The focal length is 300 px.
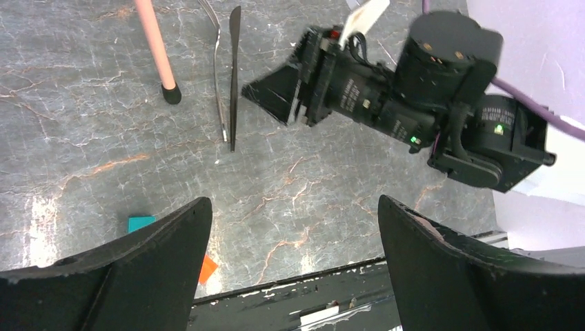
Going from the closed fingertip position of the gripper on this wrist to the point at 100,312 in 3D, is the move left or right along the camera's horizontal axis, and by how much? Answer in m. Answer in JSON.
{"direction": "left", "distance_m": 0.041}

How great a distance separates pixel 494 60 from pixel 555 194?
14.9cm

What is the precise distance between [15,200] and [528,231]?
3.176 ft

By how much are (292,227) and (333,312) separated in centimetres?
14.5

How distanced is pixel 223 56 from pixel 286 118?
155mm

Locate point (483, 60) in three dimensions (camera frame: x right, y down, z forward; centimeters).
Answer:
(12.6, -7.2, 20.1)

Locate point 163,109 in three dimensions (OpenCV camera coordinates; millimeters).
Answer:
(-156, -67, 348)

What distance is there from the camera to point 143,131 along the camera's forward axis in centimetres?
33.3

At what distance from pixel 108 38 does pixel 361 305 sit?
50.0cm

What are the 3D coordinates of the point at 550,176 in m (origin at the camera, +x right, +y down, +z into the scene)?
(0.211, 0.008, 0.245)

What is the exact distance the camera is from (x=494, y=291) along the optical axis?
0.06 m

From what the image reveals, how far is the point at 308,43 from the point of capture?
0.877 ft

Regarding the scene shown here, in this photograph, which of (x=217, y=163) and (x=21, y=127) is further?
(x=217, y=163)

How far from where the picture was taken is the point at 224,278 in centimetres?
36.3

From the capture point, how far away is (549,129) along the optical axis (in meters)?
0.25

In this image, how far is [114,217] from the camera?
308 mm

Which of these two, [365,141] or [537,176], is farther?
[365,141]

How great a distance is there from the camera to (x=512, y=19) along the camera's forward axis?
772 mm

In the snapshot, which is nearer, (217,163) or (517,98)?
(517,98)

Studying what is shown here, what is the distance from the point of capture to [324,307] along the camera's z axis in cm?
43.6

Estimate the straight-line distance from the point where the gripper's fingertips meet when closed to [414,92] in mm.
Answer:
152

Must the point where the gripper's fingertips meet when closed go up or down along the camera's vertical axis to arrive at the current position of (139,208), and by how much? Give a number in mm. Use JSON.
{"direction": "down", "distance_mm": 27}

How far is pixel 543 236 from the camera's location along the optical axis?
28.09 inches

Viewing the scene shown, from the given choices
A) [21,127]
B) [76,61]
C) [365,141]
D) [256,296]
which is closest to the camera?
[21,127]

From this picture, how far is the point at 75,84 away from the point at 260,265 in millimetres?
293

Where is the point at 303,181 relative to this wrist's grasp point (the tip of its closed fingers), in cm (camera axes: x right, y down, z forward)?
(1.2, 0.3, 29.6)

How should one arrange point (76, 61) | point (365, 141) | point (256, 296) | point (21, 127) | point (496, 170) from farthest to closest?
1. point (365, 141)
2. point (256, 296)
3. point (76, 61)
4. point (21, 127)
5. point (496, 170)
